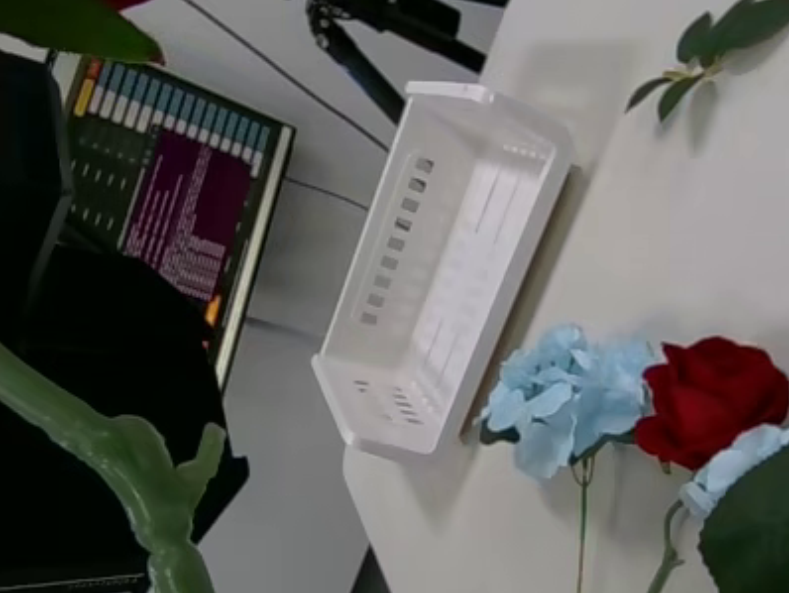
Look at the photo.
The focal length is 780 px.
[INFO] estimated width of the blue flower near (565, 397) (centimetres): 12.2
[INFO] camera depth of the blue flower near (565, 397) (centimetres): 51.3
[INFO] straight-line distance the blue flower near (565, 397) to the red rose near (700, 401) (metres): 0.099
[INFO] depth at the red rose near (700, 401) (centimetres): 44.0
